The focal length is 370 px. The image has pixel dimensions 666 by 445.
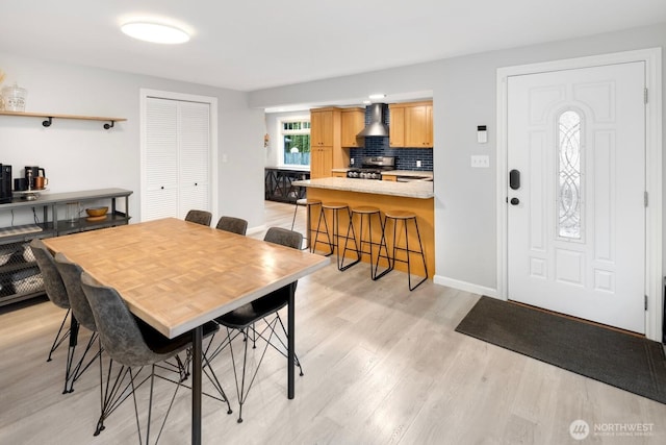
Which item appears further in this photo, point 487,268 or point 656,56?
point 487,268

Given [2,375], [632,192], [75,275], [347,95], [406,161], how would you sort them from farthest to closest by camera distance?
[406,161]
[347,95]
[632,192]
[2,375]
[75,275]

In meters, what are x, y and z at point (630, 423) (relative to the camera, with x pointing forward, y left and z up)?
(1.90, -1.52, -1.02)

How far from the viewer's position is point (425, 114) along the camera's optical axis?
700 centimetres

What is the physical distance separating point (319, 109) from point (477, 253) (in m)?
5.65

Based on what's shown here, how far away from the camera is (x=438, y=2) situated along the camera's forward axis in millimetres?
2262

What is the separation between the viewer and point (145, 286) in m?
1.73

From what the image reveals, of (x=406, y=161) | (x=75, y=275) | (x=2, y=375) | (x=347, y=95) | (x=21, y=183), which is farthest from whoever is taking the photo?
(x=406, y=161)

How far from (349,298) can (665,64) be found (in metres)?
2.97

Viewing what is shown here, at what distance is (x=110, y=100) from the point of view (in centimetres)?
418

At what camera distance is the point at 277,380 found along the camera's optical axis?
227cm

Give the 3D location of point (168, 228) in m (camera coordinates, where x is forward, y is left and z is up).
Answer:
(2.98, 1.32, -0.05)

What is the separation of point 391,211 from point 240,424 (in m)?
2.86

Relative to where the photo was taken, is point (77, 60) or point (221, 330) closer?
point (221, 330)

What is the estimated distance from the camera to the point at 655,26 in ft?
8.54

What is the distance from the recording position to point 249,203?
5.94m

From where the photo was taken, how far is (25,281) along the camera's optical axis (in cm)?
328

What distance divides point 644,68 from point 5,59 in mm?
5314

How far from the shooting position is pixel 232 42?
309 centimetres

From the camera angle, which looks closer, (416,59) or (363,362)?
(363,362)

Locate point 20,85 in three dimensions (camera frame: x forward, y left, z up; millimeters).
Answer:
(3543, 2973, 1296)

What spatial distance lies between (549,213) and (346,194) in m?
2.36

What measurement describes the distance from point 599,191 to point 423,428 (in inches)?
89.7
